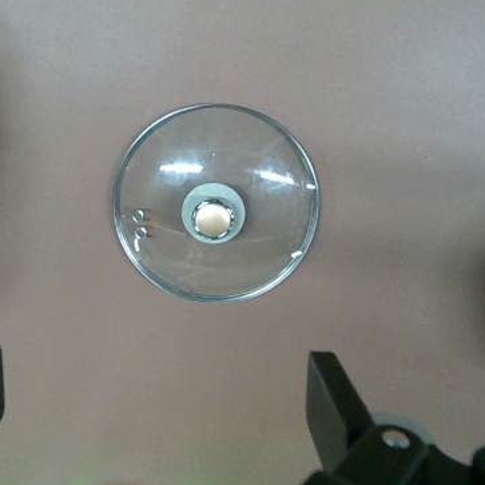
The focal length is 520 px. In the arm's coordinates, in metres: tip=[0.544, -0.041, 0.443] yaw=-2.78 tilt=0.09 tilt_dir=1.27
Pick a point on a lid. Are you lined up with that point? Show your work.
Lid: pixel (215, 190)
Going straight down, the gripper lands at: (200, 176)
Error right in the picture ~ 0.017 m
Error up in the picture ~ -0.012 m
Picture right, in the arm's axes = (cos(yaw), sin(yaw)) = (cos(-2.78), sin(-2.78)) = (-0.935, -0.354)
Picture up, in the arm's axes = (-sin(yaw), cos(yaw)) = (0.354, -0.935)
Move = error right * picture right + error up * picture up = 0.017 * (-0.935, -0.354) + (-0.012) * (0.354, -0.935) = (-0.020, 0.005) m
New position = tip + move = (0.544, -0.041) + (-0.020, 0.005) = (0.524, -0.036) m
Distance to move = sqrt((-0.020)**2 + 0.005**2) = 0.021 m
Lined up (within 0.02 m)? 0.021 >= 0.02, so no
